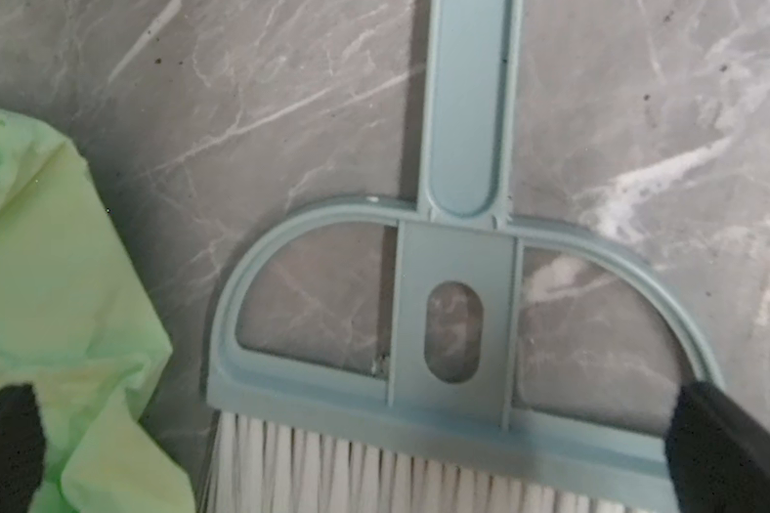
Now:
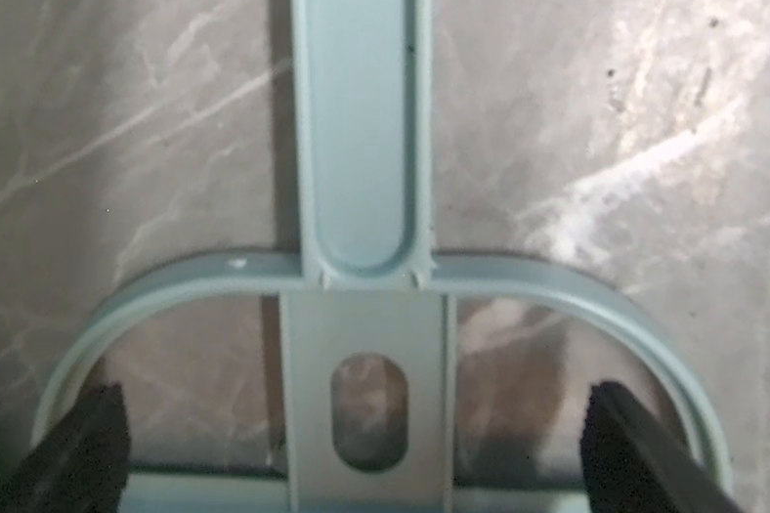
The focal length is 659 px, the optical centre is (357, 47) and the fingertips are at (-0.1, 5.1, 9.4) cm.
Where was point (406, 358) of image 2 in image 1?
[483, 289]
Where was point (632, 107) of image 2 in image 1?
[662, 125]
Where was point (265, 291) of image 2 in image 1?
[388, 221]
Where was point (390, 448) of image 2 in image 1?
[465, 369]
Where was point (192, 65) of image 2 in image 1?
[358, 63]
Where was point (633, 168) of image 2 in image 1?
[662, 170]
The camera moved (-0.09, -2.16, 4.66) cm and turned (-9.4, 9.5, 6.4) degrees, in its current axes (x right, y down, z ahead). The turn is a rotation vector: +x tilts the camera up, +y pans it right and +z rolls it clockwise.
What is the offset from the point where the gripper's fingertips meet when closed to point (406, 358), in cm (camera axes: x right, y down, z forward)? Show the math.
Match in image 1: (483, 289)
Lens distortion: small
With the camera's turn undone = (483, 289) rotated by (9.4, -9.5, -6.4) degrees = (388, 160)
Shift in y = 160 - 358 = -198 px
Pixels from centre = 160 - 47 = 113 px
Depth = (focal length * move down - pixels from centre * move ahead) / shift = (659 * (-2.16) - 113 * 4.66) / (-198) = (-1423.44 - 526.58) / (-198) = -1950.02 / (-198) = 9.8 cm
Right of the camera: about 0.7 cm
Down from the camera: about 4.4 cm
From the fingertips = (right, down, depth) - fingertips = (0.7, 4.4, 9.8) - (-0.1, 5.1, 9.4) = (0.8, -0.7, 0.4) cm
Between the fingers? maybe
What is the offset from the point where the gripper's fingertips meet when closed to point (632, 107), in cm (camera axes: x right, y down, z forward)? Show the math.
Match in image 1: (662, 125)
Lens distortion: small
With the camera's turn undone = (662, 125) rotated by (9.4, -9.5, -6.4) degrees = (538, -11)
Shift in y = -11 - 107 = -118 px
Pixels from centre = -11 - 47 = -58 px
Depth = (focal length * move down - pixels from centre * move ahead) / shift = (659 * (-2.16) - (-58) * 4.66) / (-118) = (-1423.44 - (-270.28)) / (-118) = -1153.16 / (-118) = 9.8 cm
Right of the camera = (x - centre x) * depth / focal length = (632 - 357) * 9.8 / 659 = 4.1 cm
Down from the camera = (y - centre y) * depth / focal length = (107 - 47) * 9.8 / 659 = 0.9 cm
From the fingertips = (right, down, depth) - fingertips = (4.1, 0.9, 9.8) - (-0.1, 5.1, 9.4) = (4.2, -4.2, 0.4) cm
Between the fingers? no
